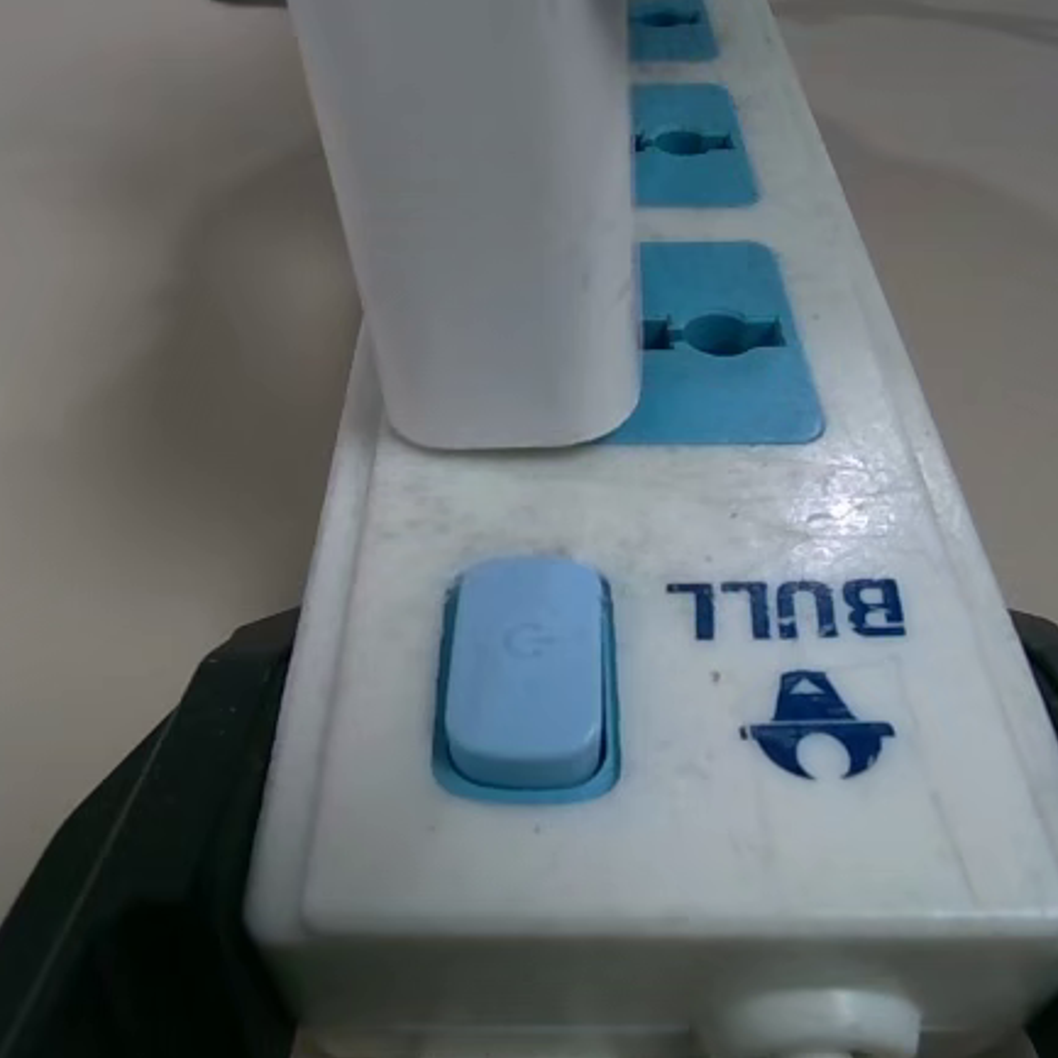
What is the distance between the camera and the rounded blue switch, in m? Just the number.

0.066

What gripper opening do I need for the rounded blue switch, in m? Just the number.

0.012

